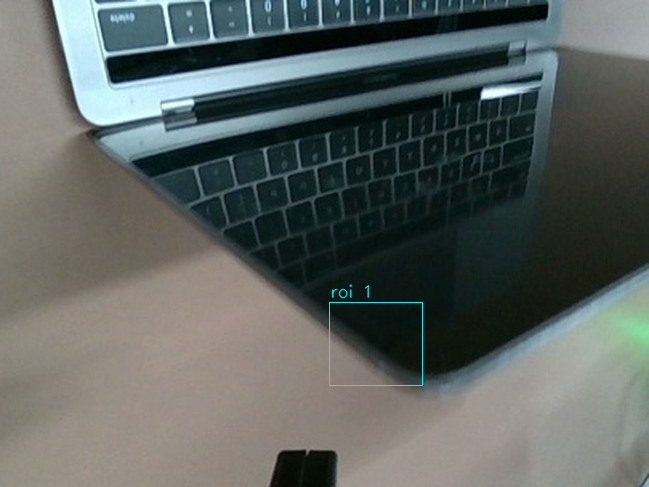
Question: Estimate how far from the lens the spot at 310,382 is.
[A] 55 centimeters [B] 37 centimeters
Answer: [B] 37 centimeters

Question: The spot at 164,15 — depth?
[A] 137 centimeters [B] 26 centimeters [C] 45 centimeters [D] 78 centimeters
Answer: [B] 26 centimeters

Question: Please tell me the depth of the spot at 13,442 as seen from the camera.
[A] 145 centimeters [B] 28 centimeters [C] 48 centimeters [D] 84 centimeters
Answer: [B] 28 centimeters

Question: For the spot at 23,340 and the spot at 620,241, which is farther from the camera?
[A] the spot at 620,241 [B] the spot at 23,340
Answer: [B] the spot at 23,340

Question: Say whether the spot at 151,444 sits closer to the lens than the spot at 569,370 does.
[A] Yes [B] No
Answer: [A] Yes

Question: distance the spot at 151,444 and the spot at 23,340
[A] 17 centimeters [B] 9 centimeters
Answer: [B] 9 centimeters

